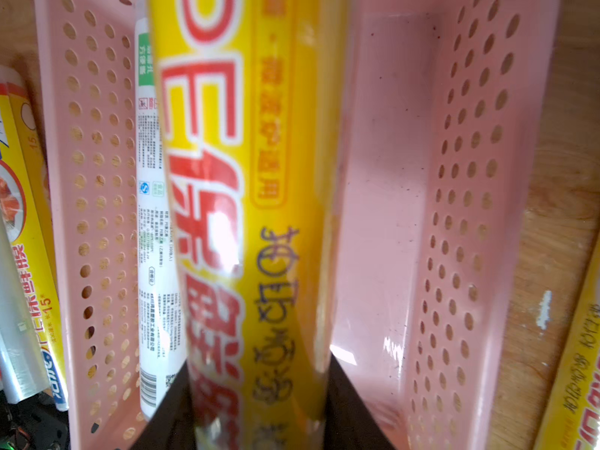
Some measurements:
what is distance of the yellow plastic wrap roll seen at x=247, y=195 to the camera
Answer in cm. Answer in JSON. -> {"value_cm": 5.2}
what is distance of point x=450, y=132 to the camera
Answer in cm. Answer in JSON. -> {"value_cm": 17.3}
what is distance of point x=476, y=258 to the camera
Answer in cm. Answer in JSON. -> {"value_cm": 14.2}
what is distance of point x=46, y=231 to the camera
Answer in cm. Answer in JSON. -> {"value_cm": 21.4}
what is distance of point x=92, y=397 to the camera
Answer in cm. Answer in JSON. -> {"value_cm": 18.3}
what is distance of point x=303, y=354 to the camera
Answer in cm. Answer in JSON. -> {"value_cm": 6.2}
